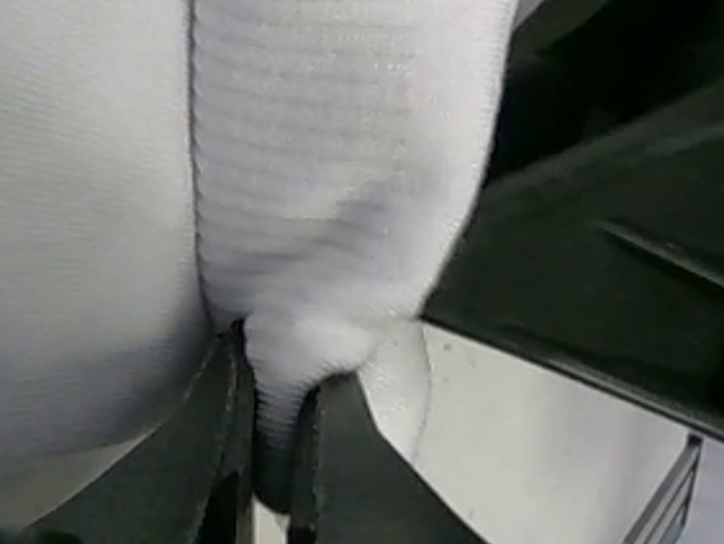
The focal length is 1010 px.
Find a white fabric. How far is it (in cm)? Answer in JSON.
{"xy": [350, 44], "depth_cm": 13.4}
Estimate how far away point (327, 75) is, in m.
0.136
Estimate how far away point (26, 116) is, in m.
0.120
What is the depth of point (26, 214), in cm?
12.3
